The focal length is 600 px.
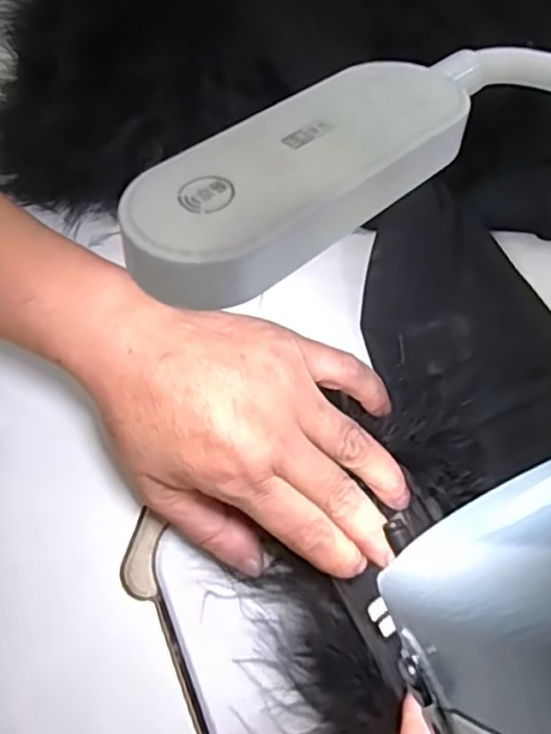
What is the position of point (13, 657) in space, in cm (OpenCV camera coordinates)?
(-10.2, 10.7, 25.2)

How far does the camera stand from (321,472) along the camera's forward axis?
0.25 metres

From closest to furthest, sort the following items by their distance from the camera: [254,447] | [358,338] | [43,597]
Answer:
[254,447], [43,597], [358,338]

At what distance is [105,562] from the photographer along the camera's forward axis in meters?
0.27

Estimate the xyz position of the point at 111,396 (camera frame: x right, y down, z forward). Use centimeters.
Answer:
(-6.6, 1.0, 24.3)

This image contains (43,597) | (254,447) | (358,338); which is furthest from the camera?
(358,338)

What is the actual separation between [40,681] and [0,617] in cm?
2.7

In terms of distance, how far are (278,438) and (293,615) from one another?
74mm

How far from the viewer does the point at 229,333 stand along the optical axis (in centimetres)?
25.1

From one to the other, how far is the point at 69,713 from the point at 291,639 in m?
0.09

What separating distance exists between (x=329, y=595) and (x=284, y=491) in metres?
0.05

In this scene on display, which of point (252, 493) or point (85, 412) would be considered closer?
point (252, 493)

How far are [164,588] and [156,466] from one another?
0.06 meters

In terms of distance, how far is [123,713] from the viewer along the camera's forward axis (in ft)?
0.84

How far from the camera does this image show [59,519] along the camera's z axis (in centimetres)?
26.7

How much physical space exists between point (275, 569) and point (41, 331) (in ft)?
0.44

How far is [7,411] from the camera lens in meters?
0.27

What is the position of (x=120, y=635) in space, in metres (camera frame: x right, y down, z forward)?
(-0.063, 0.100, 0.261)

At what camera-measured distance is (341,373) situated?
10.17 inches

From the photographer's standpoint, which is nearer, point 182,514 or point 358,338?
point 182,514

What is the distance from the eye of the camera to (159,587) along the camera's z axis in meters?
0.27

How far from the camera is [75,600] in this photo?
261mm
